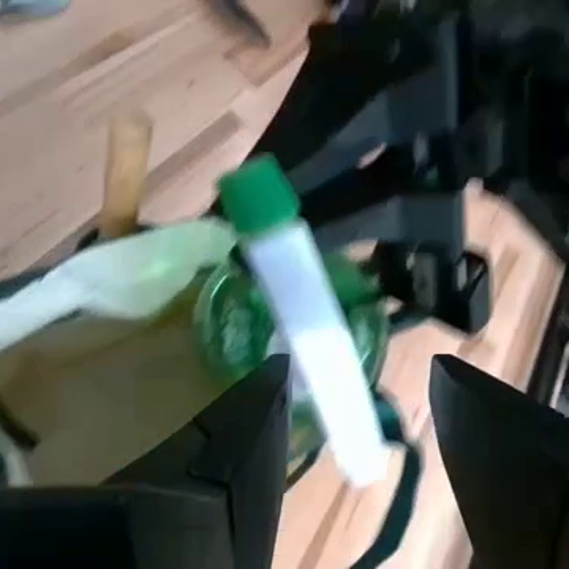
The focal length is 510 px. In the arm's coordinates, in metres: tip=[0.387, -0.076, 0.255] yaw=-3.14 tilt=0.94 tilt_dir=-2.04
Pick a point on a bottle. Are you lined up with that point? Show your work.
Bottle: at (304, 316)
Going straight down, the gripper lands at: (326, 389)
Gap right in the image ~ -0.011 m
Gap up in the image ~ 0.014 m
Image right, in the arm's axes = (cos(yaw), sin(yaw)) = (cos(-3.14), sin(-3.14)) = (-1.000, -0.002)
Image up, in the arm's axes = (-sin(yaw), cos(yaw)) = (0.002, -1.000)
Move = gap right * image right + gap up * image up = -0.011 * (-1.000, -0.002) + 0.014 * (0.002, -1.000) = (0.011, -0.014) m
New position = tip + move = (0.387, -0.076) + (0.011, -0.014) = (0.398, -0.090) m
Length of the move = sqrt(0.011**2 + (-0.014)**2) = 0.018 m
Lined up (within 0.02 m)? 0.018 < 0.02, so yes
